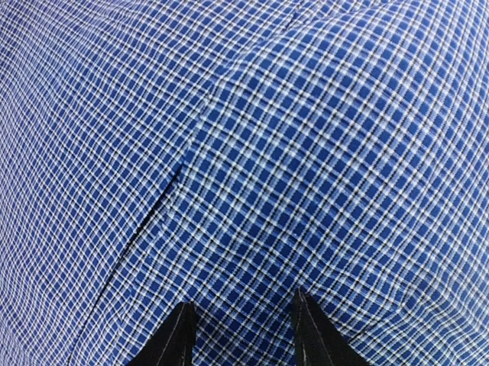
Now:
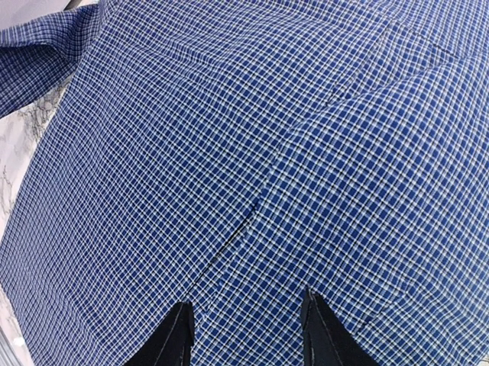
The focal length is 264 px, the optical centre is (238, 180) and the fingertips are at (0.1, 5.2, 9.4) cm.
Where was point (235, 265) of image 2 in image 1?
[151, 262]
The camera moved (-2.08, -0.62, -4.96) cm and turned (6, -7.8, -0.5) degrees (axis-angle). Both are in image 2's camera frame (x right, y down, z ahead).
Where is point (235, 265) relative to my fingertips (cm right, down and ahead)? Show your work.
In image 1: (151, 262)
Lens distortion: too large to triangulate
Depth ≈ 14.9 cm
Right of the camera ≈ -0.1 cm
Down from the camera ≈ 5.0 cm
Offset = (right, down, depth) − fingertips = (-0.1, 5.0, 14.9) − (0.1, 5.2, 9.4) = (-0.2, -0.2, 5.5) cm
Between the fingers? no
